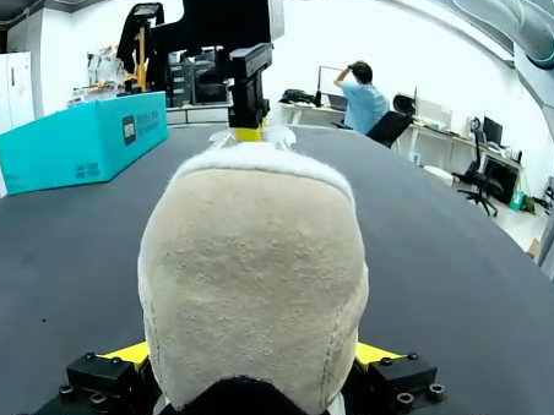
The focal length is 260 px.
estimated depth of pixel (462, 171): 348 cm
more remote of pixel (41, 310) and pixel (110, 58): Pixel (110, 58)
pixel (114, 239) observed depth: 22 cm
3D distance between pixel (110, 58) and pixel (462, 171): 536 cm
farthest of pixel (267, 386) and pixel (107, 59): Pixel (107, 59)
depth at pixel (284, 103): 274 cm
